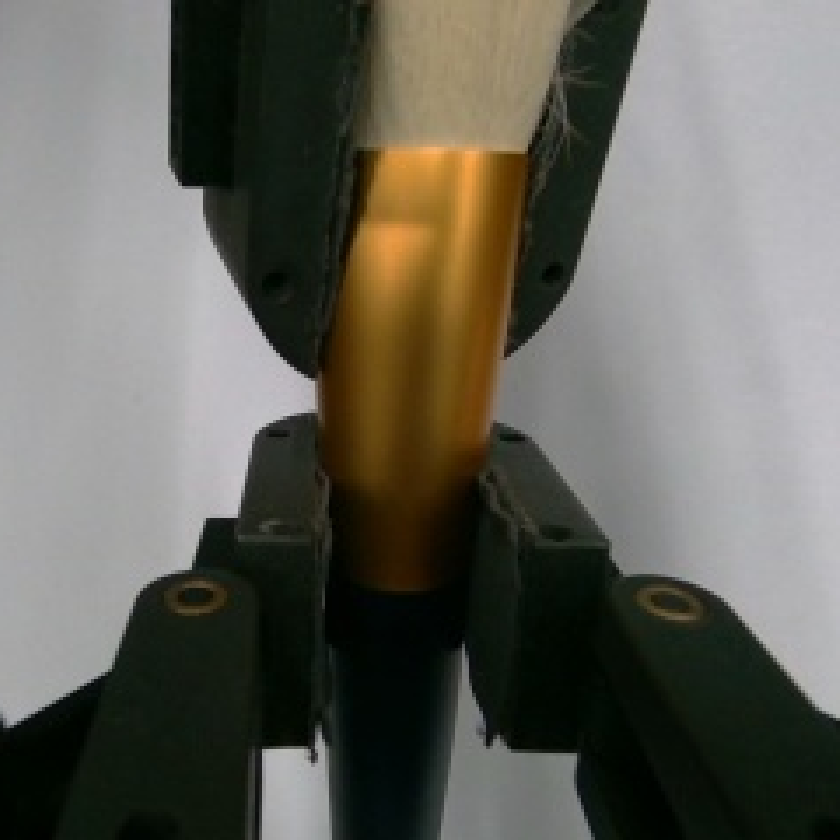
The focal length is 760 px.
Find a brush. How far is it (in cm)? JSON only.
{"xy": [463, 54], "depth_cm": 6.1}
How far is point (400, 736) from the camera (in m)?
0.090
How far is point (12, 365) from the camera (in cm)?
18.1
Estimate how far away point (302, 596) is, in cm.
7.0
